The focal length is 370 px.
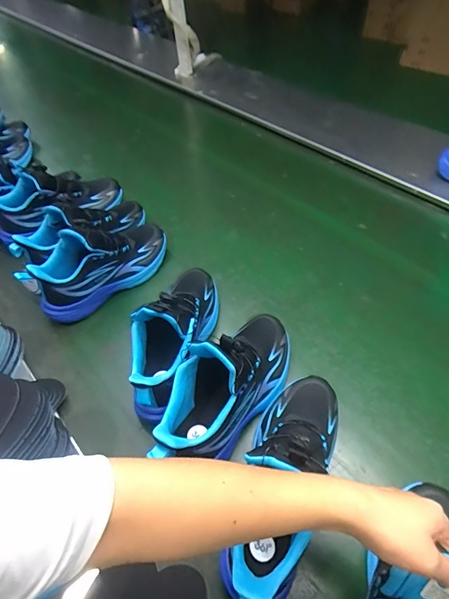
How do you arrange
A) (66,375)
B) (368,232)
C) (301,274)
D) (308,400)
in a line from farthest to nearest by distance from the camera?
(368,232) > (301,274) > (66,375) > (308,400)

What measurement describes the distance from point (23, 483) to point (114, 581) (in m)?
0.24

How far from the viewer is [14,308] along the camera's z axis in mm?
683

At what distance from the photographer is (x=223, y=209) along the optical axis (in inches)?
31.74

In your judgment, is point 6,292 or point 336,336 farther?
point 6,292

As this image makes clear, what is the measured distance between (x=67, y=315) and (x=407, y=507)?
0.55 m

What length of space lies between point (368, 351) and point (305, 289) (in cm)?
14.8

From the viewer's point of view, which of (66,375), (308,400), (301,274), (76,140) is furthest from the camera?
(76,140)

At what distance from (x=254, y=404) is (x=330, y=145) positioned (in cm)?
72.2

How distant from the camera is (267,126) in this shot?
0.97m

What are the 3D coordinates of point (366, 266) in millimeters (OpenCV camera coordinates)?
(263, -62, 686)

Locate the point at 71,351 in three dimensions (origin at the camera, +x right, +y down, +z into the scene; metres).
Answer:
(-0.251, 0.086, 0.606)

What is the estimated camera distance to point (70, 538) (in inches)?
8.27

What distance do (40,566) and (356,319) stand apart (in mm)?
527

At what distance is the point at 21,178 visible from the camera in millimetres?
706

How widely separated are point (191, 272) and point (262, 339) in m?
0.18

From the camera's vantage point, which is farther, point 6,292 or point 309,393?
point 6,292

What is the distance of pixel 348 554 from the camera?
417mm

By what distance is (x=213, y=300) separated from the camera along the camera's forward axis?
60.8 cm

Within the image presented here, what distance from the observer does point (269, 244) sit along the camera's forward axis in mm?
735

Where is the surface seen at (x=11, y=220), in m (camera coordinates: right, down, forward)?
(-0.410, -0.152, 0.713)

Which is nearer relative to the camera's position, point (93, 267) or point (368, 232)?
point (93, 267)

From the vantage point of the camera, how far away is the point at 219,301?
62.9cm
